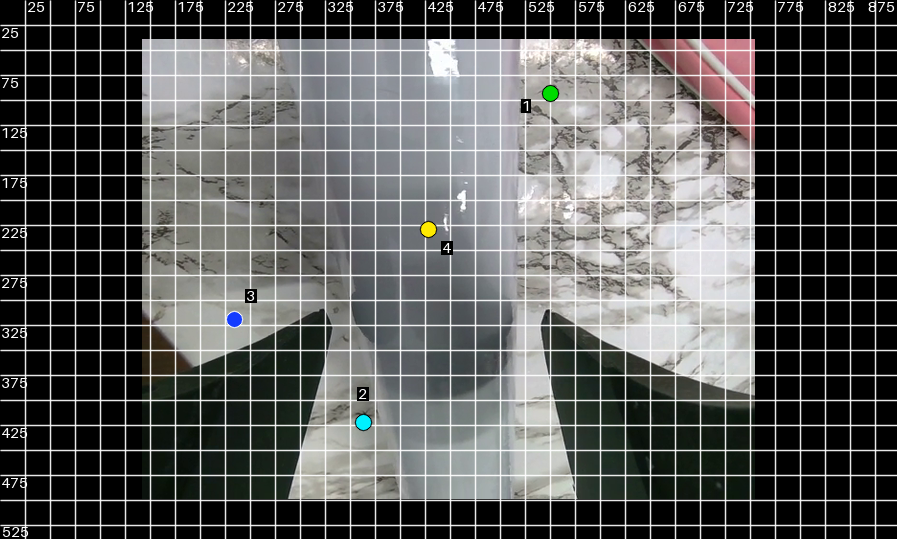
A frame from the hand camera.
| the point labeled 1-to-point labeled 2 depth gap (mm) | 67 |
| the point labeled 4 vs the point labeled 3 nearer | point labeled 4 |
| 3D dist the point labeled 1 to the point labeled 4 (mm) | 87 |
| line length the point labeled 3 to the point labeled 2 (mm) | 97 |
